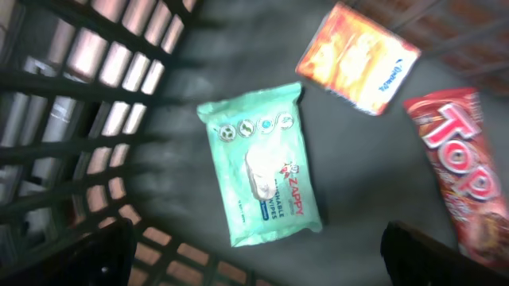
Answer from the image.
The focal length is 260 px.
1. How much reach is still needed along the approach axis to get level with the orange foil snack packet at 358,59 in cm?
12.6 centimetres
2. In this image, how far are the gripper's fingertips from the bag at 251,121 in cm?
12.1 centimetres
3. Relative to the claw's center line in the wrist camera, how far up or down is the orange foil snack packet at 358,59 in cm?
4.4 centimetres up
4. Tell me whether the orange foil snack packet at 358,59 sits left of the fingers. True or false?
false
